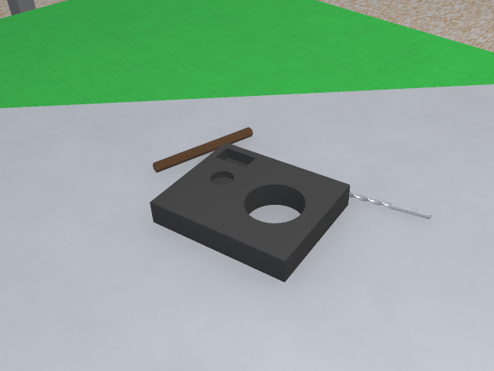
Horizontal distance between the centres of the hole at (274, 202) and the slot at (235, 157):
6cm
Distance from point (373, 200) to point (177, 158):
14cm
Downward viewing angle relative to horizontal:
37°
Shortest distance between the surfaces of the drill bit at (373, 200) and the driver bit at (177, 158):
10cm
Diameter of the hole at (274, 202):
4cm
